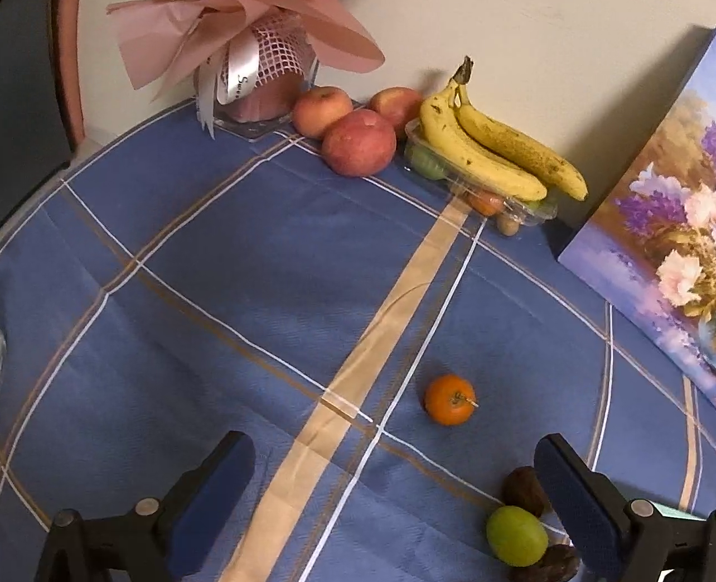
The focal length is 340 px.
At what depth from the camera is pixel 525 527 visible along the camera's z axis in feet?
0.538

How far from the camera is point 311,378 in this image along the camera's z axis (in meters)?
0.224

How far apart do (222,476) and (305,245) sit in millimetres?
226

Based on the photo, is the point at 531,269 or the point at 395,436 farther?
the point at 531,269

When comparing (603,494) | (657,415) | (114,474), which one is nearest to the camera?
(603,494)

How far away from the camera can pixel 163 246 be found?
25.8 cm

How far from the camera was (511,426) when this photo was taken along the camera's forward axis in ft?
0.767

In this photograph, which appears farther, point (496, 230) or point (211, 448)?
point (496, 230)

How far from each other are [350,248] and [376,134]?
0.421 ft

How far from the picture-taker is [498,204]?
0.346 metres

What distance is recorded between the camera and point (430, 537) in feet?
0.584

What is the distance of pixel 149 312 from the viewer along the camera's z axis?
0.735ft

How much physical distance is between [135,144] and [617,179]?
555mm

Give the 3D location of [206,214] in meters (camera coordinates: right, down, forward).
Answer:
(-0.138, -0.072, 0.285)

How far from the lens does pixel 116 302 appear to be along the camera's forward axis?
8.73 inches

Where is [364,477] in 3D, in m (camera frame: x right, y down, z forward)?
(0.003, 0.118, 0.195)

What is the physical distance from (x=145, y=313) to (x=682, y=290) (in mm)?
568

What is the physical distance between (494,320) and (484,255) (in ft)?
0.250

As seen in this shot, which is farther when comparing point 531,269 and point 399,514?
point 531,269

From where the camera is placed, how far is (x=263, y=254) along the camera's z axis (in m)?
0.273

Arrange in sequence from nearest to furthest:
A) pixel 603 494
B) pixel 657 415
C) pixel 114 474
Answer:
pixel 603 494
pixel 114 474
pixel 657 415

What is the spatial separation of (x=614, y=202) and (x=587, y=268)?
0.299 ft

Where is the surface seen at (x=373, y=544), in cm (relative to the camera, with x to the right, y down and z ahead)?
(0.6, 15.7, 17.0)
